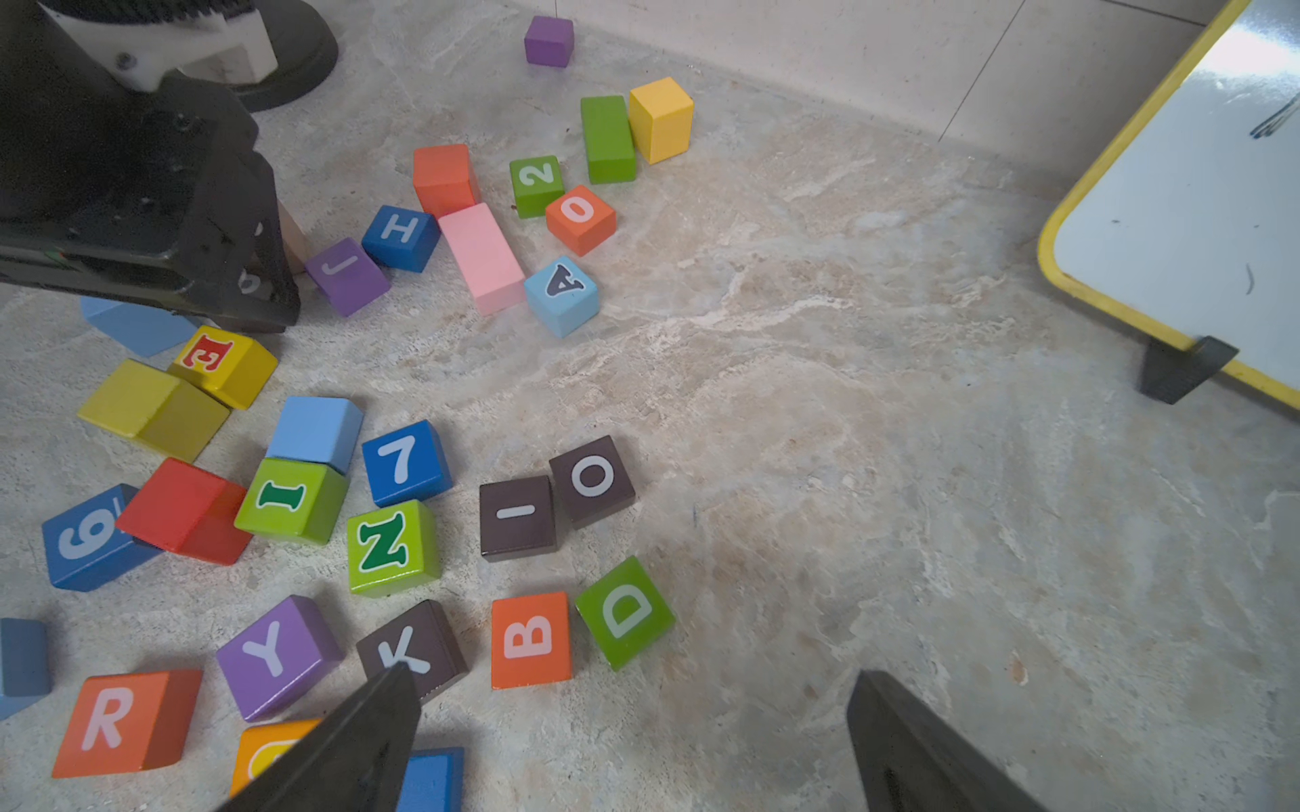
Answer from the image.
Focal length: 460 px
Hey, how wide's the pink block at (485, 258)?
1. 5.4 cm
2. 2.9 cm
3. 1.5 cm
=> 2
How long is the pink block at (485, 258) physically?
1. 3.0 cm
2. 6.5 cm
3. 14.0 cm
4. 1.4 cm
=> 2
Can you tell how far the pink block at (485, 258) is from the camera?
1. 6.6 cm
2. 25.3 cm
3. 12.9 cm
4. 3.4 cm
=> 2
